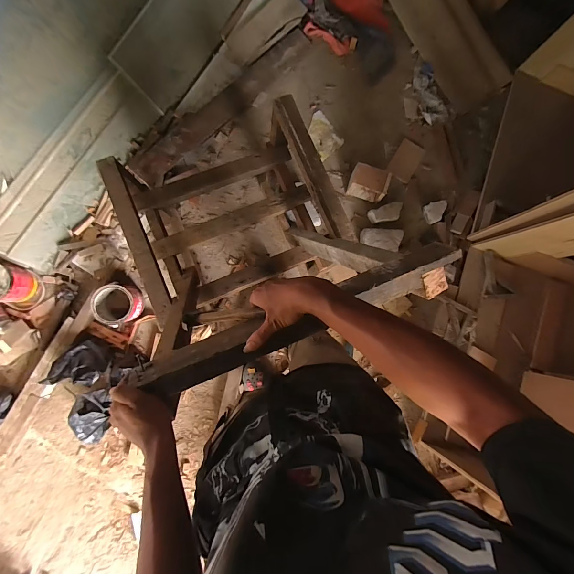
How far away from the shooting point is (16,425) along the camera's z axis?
3.811ft

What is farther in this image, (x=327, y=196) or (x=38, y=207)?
(x=38, y=207)

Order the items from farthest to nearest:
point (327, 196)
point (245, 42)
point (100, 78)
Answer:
point (245, 42) > point (100, 78) > point (327, 196)

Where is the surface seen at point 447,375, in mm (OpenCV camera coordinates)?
(161, 88, 307)

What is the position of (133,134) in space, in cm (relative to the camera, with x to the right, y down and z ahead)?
(-67.0, -66.6, 134.3)

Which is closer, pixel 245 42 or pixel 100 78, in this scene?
pixel 100 78

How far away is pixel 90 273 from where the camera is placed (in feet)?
4.414

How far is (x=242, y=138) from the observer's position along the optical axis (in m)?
1.444

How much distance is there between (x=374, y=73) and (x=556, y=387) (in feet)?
5.155

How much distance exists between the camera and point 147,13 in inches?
48.01

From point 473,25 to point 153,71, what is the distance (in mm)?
1526

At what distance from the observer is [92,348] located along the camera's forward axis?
118.3cm

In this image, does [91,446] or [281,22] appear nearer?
[91,446]

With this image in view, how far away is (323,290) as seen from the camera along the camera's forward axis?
1.300 ft

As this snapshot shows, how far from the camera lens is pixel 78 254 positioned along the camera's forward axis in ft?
4.343

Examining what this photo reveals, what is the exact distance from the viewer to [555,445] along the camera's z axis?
24.0 centimetres

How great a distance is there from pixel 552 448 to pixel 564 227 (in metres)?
1.230

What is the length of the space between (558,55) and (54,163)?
2215 mm

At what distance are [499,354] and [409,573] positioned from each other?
4.743 feet

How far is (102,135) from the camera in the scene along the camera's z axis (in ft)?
4.205

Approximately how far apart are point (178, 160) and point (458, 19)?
4.951ft

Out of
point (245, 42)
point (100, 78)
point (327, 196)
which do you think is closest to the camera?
point (327, 196)

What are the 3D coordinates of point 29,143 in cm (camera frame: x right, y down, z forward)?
(-95.0, -52.7, 113.0)
